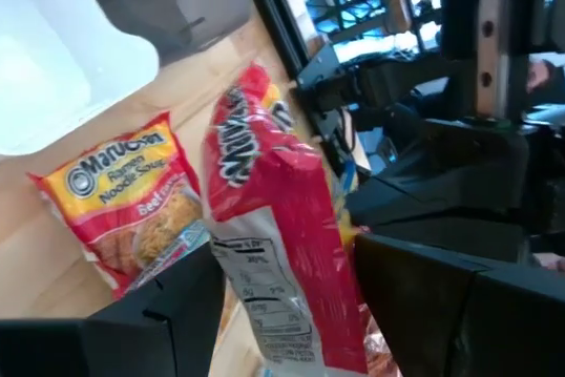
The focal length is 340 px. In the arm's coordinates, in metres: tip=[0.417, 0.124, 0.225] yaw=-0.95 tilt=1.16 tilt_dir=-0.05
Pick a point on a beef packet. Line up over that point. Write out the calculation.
Beef packet: pixel (270, 215)
Going straight down, the gripper lands at: (7, 303)
Error right in the image ≈ -0.033 m, after correcting for the viewing angle (in raw pixels, the point is right of the landing spot)
Error up in the image ≈ -0.001 m
Image right, in the arm's axes = (cos(yaw), sin(yaw)) = (cos(-0.95), sin(-0.95)) = (0.582, -0.813)
Image up, in the arm's axes = (-sin(yaw), cos(yaw)) = (0.813, 0.582)
Move = error right × image right + error up × image up = -0.033 × (0.582, -0.813) + (-0.001) × (0.813, 0.582) = (-0.020, 0.026) m
Goal = tip + move = (0.417, 0.124) + (-0.020, 0.026) = (0.397, 0.150) m
Distance to move = √((-0.020)² + 0.026²) = 0.033 m
Lined up to begin with (within 0.02 m)? 0.033 ≥ 0.02, so no
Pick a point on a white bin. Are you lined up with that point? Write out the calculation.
White bin: pixel (29, 63)
Going straight down, the gripper lands at: (7, 303)
Error right in the image ≈ -0.042 m, after correcting for the viewing angle (in raw pixels, the point is right of the landing spot)
Error up in the image ≈ 0.161 m
Image right, in the arm's axes = (cos(yaw), sin(yaw)) = (cos(-0.95), sin(-0.95)) = (0.582, -0.813)
Image up, in the arm's axes = (-sin(yaw), cos(yaw)) = (0.813, 0.582)
Move = error right × image right + error up × image up = -0.042 × (0.582, -0.813) + 0.161 × (0.813, 0.582) = (0.106, 0.128) m
Goal = tip + move = (0.417, 0.124) + (0.106, 0.128) = (0.523, 0.252) m
Distance to move = √(0.106² + 0.128²) = 0.166 m
Lined up (within 0.02 m)? 0.166 ≥ 0.02, so no
